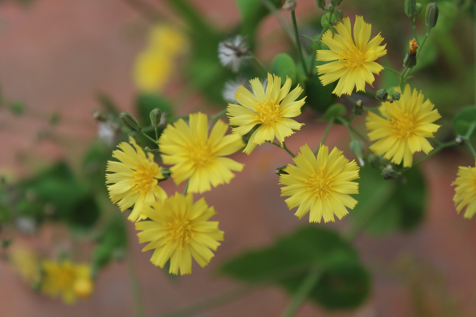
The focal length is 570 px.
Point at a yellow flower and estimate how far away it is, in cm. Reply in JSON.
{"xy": [179, 232], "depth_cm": 9.2}
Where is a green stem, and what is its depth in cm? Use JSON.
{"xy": [297, 39], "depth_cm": 9.5}
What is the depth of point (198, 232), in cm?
9.3
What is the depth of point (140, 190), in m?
0.093
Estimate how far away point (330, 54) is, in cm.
9.1
